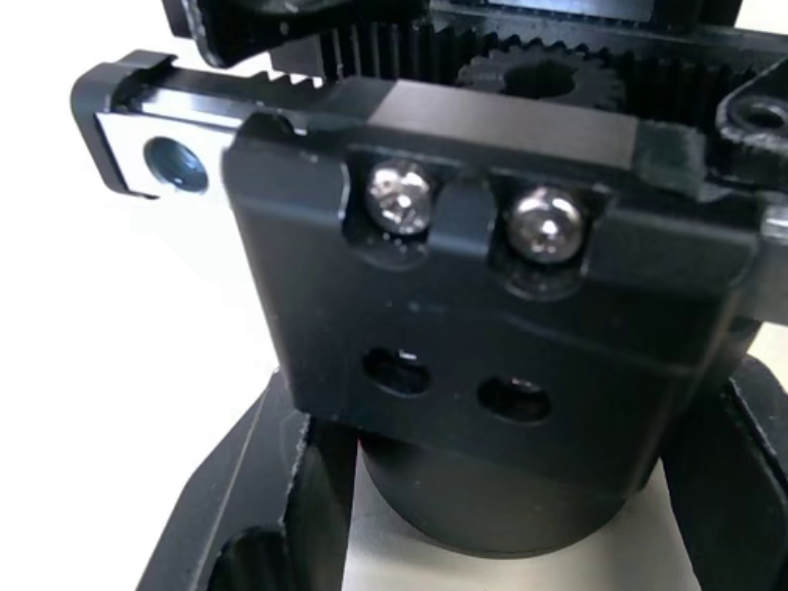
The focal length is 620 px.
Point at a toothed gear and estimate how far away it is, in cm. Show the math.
Location: (559, 75)
Endpoints: (471, 61), (624, 85)
Apparent span = sqrt((624 - 471)**2 + (85 - 61)**2) = 155 px
Actual span ~ 1.6 cm
Distance = focal length * actual span / apparent span = 620 * 1.6 / 155 = 6.4 cm
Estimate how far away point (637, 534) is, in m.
0.091
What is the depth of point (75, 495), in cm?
9.4
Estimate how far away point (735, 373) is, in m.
0.072
